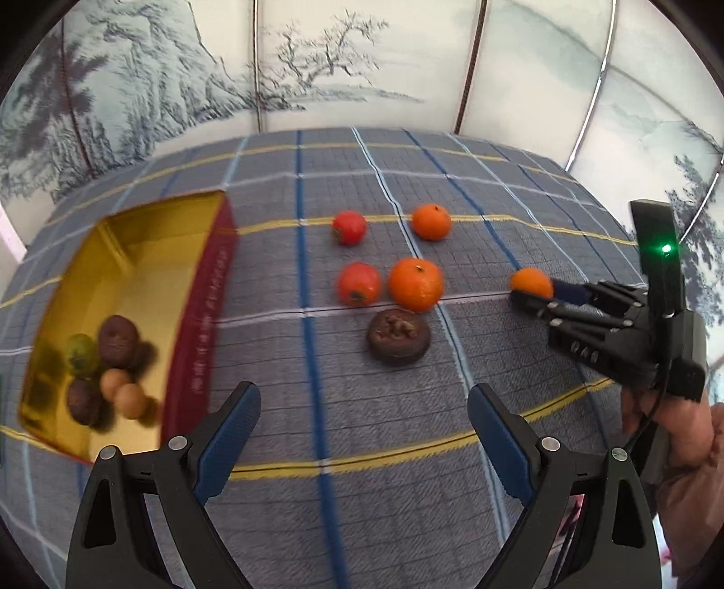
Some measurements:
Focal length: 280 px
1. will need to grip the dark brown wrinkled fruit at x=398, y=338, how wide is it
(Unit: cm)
4.2
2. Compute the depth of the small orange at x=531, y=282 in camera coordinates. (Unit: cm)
20.0
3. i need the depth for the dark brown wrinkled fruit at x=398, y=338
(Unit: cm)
17.0
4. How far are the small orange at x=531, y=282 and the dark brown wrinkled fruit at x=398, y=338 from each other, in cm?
12.7
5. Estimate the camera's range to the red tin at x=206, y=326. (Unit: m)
0.165
